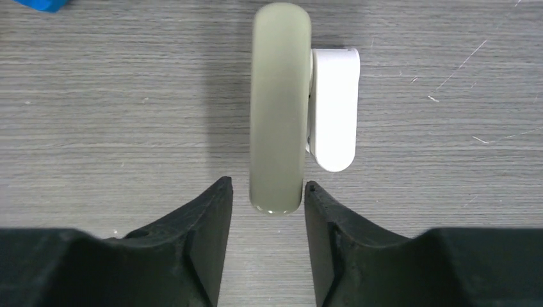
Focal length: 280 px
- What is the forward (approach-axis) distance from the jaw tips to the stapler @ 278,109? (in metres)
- 0.020 metres
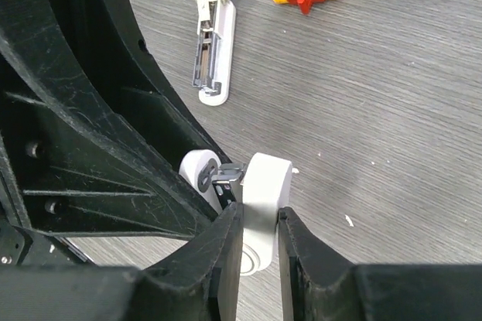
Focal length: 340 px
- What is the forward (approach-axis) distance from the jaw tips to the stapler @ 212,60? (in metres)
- 0.198 metres
